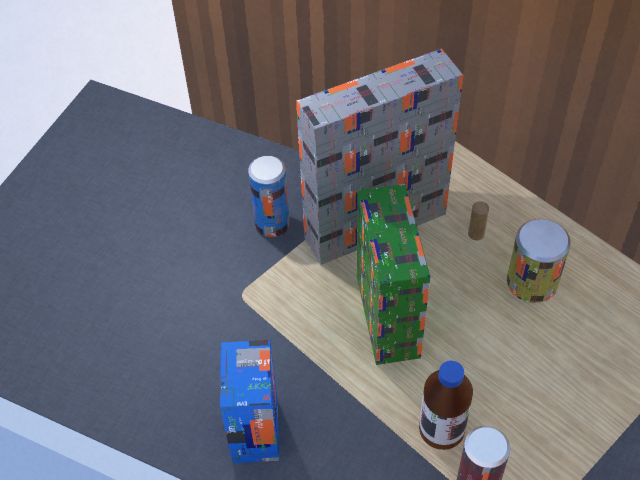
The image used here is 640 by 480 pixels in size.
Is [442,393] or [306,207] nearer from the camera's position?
[442,393]

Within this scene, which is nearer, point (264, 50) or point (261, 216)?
point (261, 216)

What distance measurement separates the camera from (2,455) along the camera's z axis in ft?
2.691

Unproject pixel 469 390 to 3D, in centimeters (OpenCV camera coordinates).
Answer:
(18.3, 18.4, 122.1)

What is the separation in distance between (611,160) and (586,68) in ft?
0.666

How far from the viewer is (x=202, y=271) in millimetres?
1479

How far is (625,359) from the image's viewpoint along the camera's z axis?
1.374m

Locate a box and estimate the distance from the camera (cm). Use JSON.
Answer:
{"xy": [377, 146], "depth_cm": 132.6}

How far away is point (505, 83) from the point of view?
1701 mm

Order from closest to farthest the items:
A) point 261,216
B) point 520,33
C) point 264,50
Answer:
point 261,216, point 520,33, point 264,50

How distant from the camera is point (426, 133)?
1353 mm

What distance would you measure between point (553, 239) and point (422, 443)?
0.330m

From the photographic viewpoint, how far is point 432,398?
47.94 inches

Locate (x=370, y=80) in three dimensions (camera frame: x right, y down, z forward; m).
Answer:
(0.065, -0.207, 1.292)

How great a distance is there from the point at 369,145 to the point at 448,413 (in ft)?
1.191

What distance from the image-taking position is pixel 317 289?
1455 mm

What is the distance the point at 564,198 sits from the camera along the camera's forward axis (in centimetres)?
185.2

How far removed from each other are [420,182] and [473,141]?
0.444 meters
